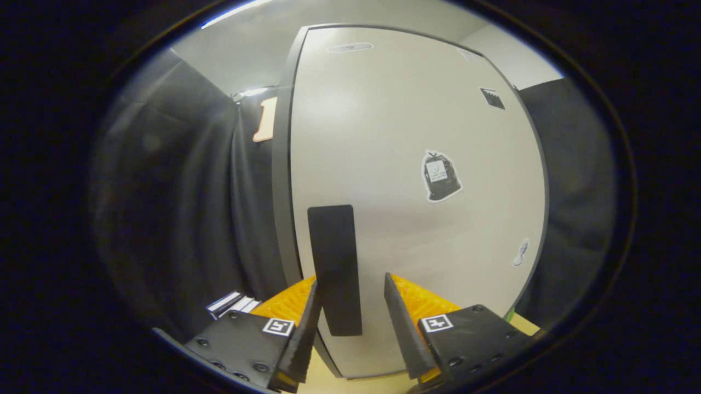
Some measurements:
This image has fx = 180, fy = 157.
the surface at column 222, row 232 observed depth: 63.2 centimeters.
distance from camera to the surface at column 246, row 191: 72.5 centimeters.
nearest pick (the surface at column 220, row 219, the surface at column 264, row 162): The surface at column 220, row 219.
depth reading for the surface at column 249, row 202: 72.3 centimeters.
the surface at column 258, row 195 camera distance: 73.8 centimeters.
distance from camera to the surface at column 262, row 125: 75.4 centimeters.
